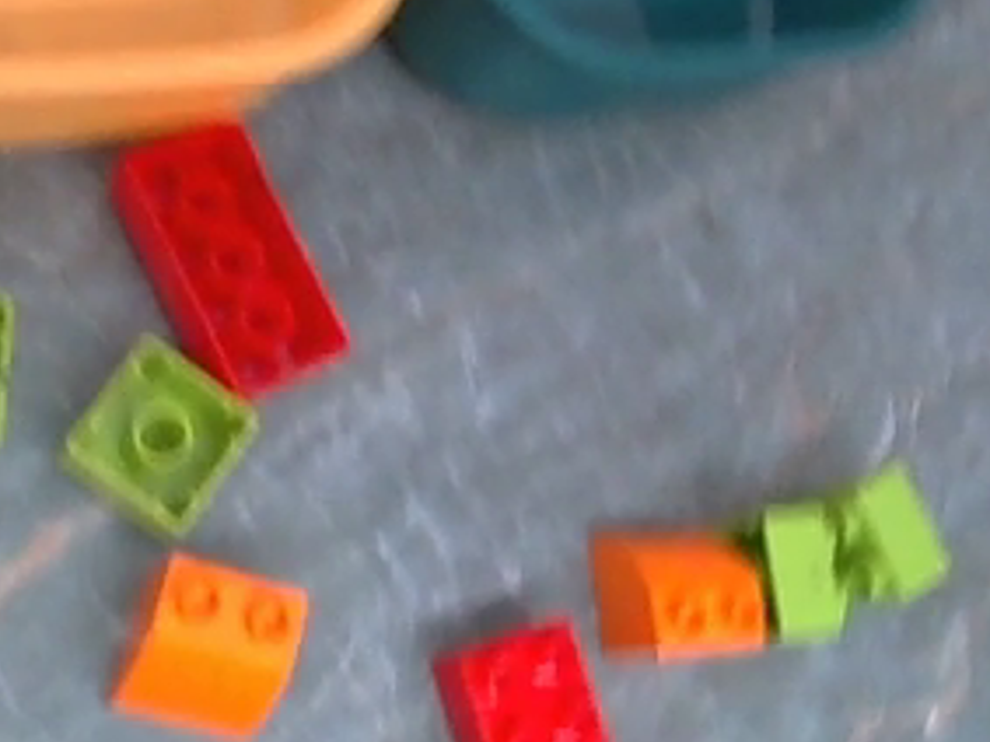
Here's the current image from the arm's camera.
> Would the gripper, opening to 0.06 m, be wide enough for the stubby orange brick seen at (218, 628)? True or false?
True
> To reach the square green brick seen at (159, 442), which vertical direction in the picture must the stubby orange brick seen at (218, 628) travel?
Up
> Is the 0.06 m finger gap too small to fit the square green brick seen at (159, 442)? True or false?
False
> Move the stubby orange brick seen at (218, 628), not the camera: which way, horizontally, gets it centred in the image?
Right
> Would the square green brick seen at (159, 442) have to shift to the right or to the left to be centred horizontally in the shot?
Right
